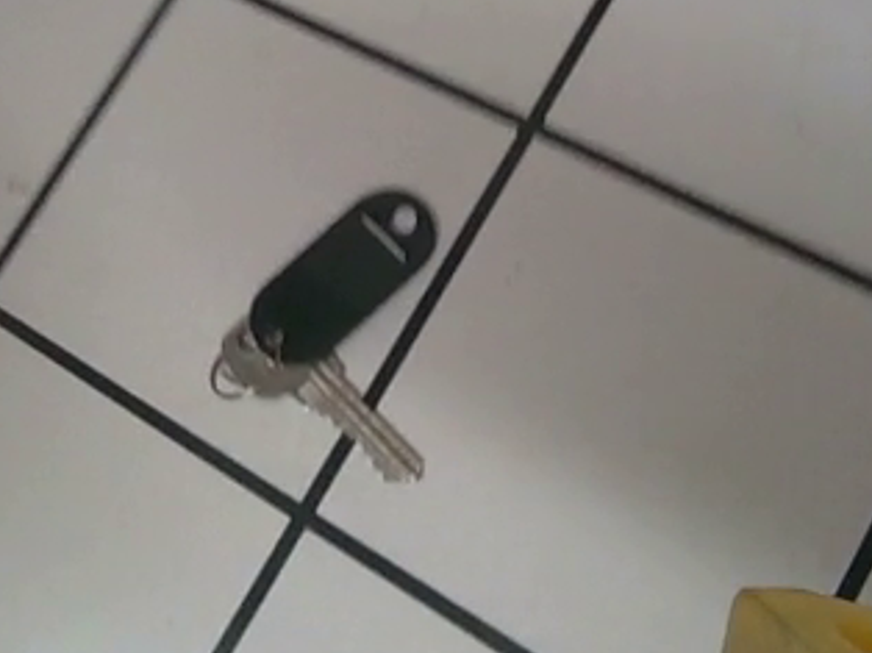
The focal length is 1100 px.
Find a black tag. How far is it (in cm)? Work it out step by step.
Location: (359, 265)
Edge pixels: (265, 349), (422, 204)
Size in pixels = sqrt((422 - 265)^2 + (349 - 204)^2) = 214 px
Actual size ≈ 4.8 cm
Depth = focal length * actual size / size in pixels = 1100 * 4.8 / 214 = 24.7 cm
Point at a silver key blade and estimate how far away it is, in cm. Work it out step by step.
Location: (326, 390)
Edge pixels: (310, 370), (418, 478)
Size in pixels = sqrt((418 - 310)^2 + (478 - 370)^2) = 153 px
Actual size ≈ 3.3 cm
Depth = focal length * actual size / size in pixels = 1100 * 3.3 / 153 = 23.7 cm
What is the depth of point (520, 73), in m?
0.253
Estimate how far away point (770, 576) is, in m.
0.211
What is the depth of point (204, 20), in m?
0.278
